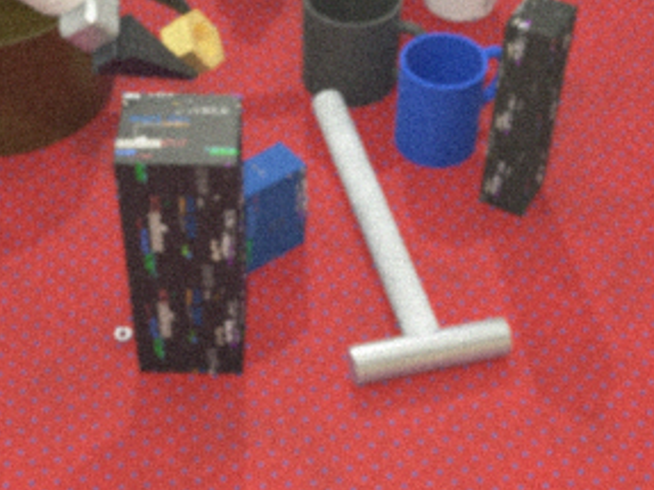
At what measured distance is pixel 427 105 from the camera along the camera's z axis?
3.385 ft

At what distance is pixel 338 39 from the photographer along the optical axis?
107.2 cm

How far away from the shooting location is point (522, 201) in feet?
3.37

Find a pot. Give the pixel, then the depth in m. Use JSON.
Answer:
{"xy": [7, 78], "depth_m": 1.015}

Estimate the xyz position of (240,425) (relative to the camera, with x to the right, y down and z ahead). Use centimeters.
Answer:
(-5.8, 12.1, 90.5)

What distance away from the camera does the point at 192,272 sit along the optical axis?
854 mm

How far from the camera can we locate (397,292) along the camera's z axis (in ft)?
3.14

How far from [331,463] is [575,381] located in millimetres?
182

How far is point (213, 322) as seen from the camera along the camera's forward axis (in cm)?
89.0

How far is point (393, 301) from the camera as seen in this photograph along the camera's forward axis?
0.96 m

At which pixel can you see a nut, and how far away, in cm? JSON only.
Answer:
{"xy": [194, 42], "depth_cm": 89.6}

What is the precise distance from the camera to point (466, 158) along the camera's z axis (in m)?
1.08

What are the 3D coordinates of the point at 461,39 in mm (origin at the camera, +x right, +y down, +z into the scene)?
(105, -160, 1057)
